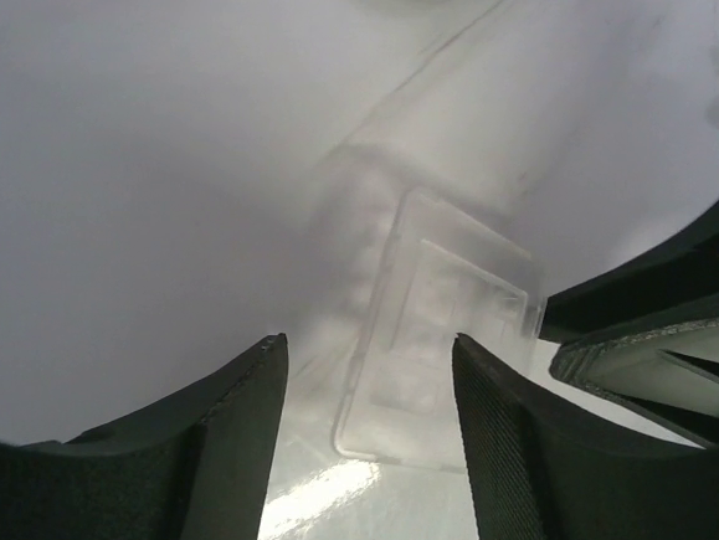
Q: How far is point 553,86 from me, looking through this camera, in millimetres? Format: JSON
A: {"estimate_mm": 231}
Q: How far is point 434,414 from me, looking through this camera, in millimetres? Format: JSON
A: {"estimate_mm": 195}
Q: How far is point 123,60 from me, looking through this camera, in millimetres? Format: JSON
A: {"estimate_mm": 128}
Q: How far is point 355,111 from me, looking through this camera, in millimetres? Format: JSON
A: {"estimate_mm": 169}
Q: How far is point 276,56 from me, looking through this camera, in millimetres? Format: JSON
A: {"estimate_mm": 151}
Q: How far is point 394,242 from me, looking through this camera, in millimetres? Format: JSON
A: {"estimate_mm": 180}
